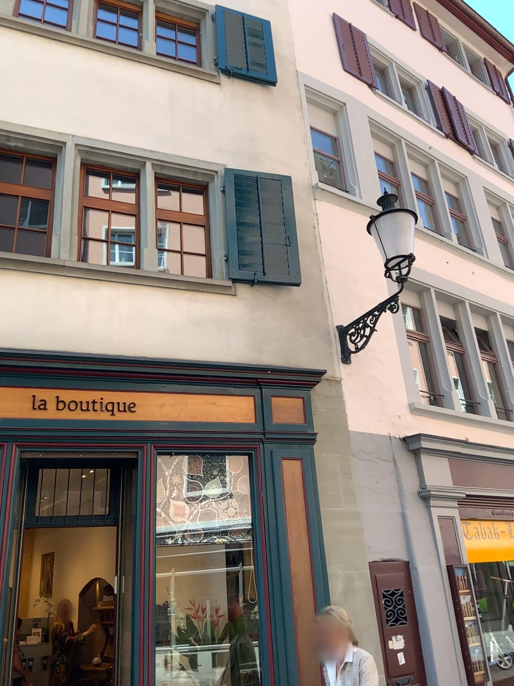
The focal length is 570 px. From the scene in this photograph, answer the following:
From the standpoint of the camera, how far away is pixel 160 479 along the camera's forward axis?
466 cm

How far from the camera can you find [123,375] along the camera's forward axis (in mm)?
4754

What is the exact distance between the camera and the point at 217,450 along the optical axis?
4.90 meters

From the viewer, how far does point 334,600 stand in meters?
4.80

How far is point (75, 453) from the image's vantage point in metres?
4.48

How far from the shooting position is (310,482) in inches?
196

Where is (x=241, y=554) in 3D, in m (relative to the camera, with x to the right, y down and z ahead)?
(-0.14, 1.78, 4.78)

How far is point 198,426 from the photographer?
191 inches

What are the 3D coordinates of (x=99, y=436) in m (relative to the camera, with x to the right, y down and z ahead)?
(-1.26, 0.76, 4.54)

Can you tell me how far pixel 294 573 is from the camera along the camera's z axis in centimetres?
464

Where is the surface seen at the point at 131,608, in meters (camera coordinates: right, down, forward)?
(-0.94, 1.97, 4.22)

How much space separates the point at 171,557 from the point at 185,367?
1.55m

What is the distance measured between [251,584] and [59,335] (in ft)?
8.49

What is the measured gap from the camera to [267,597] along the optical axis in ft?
14.9
